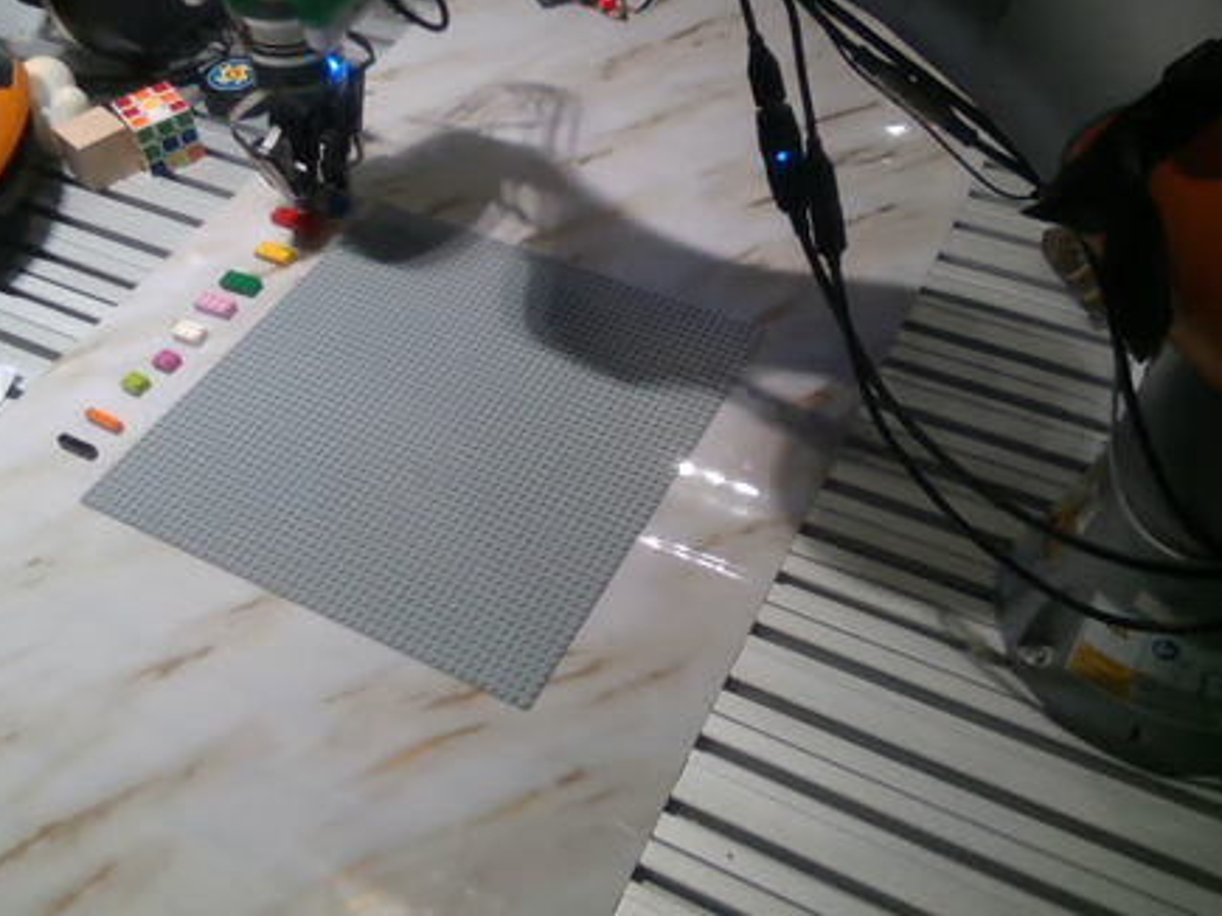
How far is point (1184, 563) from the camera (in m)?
0.671
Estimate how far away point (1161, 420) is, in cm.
68.5
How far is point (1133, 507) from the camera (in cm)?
68.7
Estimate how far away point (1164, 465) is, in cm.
67.7
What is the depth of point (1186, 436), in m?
0.674
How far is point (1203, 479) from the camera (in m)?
0.665
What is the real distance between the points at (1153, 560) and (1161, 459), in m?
0.054
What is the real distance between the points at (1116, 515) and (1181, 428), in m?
0.058
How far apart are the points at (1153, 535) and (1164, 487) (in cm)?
2.6
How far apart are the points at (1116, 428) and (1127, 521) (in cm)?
5.2
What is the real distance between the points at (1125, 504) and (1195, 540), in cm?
4.1
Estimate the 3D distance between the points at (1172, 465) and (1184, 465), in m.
0.005
